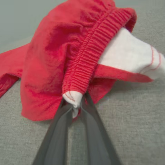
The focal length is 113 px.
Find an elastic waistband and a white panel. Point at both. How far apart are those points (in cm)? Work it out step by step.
Elastic waistband: at (84, 52), depth ≈ 8.8 cm
White panel: at (132, 57), depth ≈ 8.7 cm
Difference in the image plane ≈ 3.8 cm
Depth difference = 8.8 - 8.7 = 0.1 cm
Distance = √(difference in the image plane² + depth difference²) = √(3.8² + 0.1²) = 3.8 cm
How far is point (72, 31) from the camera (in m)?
0.089
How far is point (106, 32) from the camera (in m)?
0.087
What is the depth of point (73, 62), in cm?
9.1
